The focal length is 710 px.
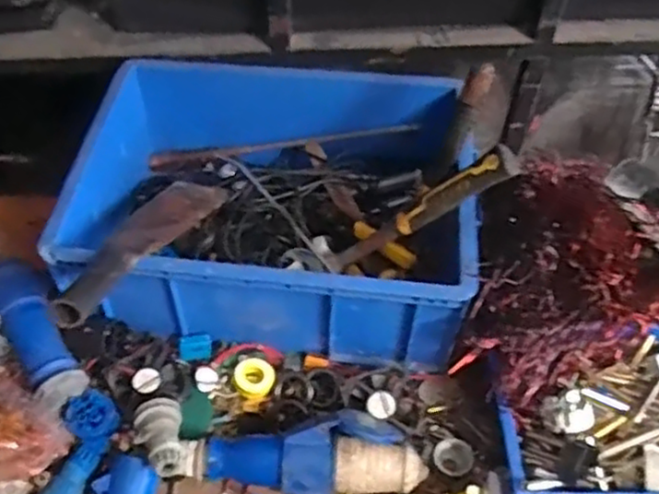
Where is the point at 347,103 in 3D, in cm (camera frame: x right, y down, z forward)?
(2.5, -20.5, 101.3)

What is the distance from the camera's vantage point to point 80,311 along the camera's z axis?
0.638m

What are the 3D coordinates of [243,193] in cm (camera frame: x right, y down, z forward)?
(-11.6, -7.3, 95.0)

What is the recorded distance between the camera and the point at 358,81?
99.9 cm

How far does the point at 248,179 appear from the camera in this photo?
970 millimetres

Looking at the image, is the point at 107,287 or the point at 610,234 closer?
the point at 107,287

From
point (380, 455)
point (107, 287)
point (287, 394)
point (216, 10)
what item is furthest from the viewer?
point (216, 10)

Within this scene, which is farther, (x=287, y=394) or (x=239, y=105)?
(x=239, y=105)

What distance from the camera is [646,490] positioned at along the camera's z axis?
729mm

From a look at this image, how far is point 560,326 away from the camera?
2.622 ft

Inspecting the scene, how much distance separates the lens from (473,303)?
74.2 cm

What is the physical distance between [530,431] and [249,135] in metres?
0.575

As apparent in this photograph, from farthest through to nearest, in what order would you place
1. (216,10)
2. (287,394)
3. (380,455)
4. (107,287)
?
(216,10) → (287,394) → (380,455) → (107,287)

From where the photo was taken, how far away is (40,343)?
0.798 metres

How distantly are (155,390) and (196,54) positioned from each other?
0.477m

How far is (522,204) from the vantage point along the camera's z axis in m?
0.813

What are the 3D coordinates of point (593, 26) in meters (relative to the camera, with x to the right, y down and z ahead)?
(0.374, -0.314, 1.029)

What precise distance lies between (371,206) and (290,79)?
21.8 centimetres

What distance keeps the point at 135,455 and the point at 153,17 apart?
0.621 metres

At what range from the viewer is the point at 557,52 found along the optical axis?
105.3cm

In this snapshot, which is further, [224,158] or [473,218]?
[224,158]

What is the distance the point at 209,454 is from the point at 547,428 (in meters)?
0.360

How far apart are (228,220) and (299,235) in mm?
97
